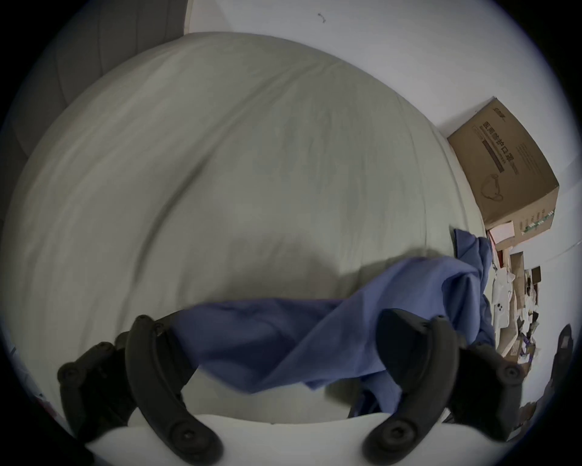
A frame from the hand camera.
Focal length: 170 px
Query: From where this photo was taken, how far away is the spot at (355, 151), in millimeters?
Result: approx. 179 mm
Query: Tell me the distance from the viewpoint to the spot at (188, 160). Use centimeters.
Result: approx. 11.2 cm
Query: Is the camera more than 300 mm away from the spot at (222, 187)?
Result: nope
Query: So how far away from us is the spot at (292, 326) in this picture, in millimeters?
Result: approx. 92 mm
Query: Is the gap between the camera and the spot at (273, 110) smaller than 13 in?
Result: yep
